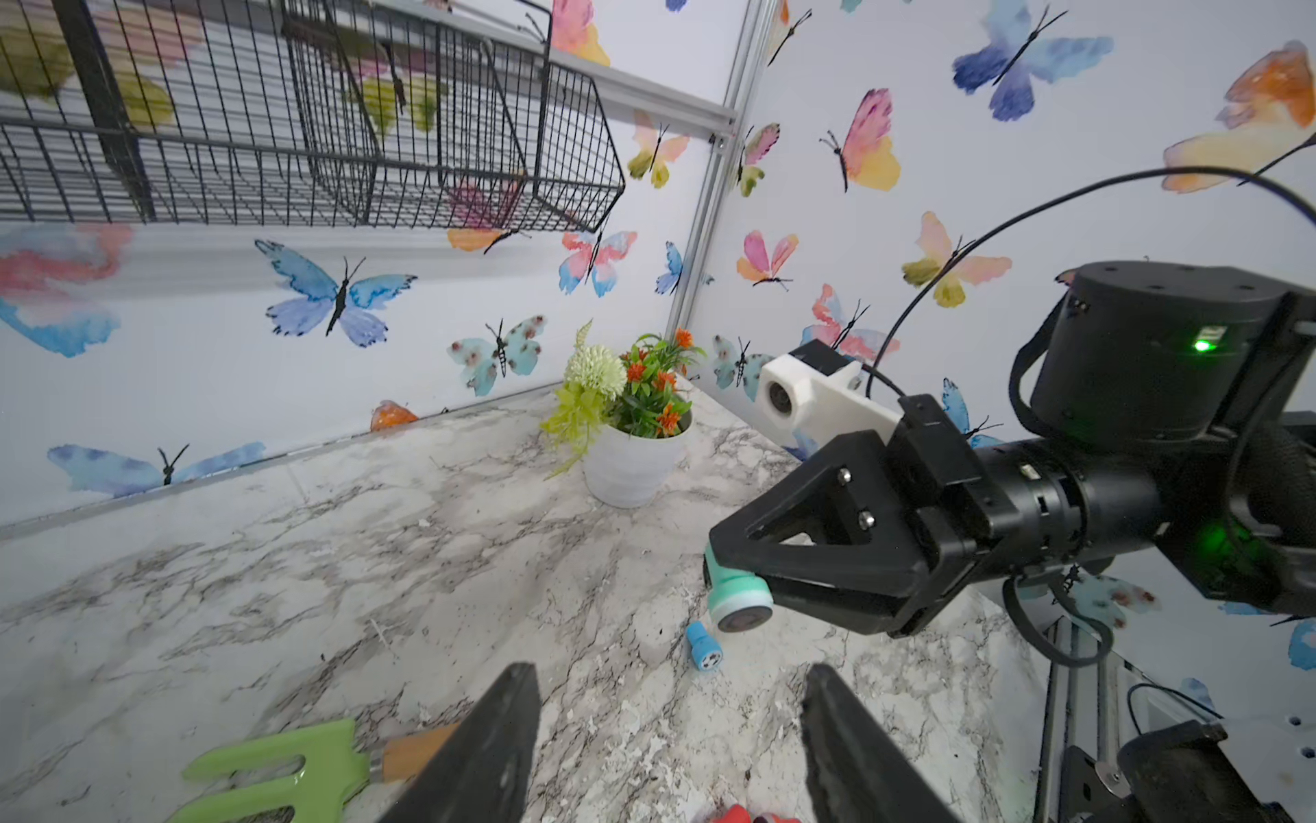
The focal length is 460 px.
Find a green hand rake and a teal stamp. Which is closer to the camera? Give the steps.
Green hand rake: pixel (327, 773), depth: about 30.0 cm
Teal stamp: pixel (737, 594), depth: about 16.3 cm
Depths: 16.3 < 30.0
Answer: teal stamp
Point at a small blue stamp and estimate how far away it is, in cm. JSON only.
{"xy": [701, 646], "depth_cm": 42.8}
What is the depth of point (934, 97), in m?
0.573
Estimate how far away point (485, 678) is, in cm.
37.4
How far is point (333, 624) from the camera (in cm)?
37.5
